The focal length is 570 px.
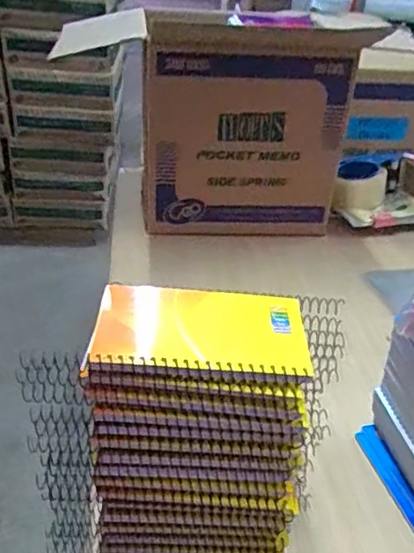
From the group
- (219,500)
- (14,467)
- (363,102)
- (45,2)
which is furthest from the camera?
(45,2)

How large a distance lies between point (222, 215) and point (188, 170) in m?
0.106

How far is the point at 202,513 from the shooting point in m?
0.392

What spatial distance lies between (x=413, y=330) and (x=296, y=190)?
56.8 cm

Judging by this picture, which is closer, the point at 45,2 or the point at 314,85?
the point at 314,85

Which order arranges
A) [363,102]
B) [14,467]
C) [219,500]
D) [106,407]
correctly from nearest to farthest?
[106,407] → [219,500] → [363,102] → [14,467]

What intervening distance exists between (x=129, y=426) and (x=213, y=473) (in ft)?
0.226

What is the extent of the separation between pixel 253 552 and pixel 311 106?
735 mm

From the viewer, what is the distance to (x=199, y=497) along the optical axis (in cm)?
38.3

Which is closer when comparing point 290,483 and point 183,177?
point 290,483

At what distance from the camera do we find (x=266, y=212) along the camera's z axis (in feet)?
3.425

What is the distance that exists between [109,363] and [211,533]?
0.532 feet

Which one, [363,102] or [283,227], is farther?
[363,102]

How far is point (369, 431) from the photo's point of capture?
24.50 inches

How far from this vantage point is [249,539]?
0.405 meters

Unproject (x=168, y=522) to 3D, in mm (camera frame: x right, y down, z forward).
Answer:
(-27, 176, 395)

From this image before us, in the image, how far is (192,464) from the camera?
369mm

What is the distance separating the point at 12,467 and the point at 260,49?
4.808 feet

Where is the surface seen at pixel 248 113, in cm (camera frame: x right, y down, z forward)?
(6.7, -26.1, 95.5)

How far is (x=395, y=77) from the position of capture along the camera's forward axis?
1.451m

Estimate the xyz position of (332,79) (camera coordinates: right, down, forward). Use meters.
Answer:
(0.197, -0.306, 0.940)

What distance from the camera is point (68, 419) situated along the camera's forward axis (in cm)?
35.1

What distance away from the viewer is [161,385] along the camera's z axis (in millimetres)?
341
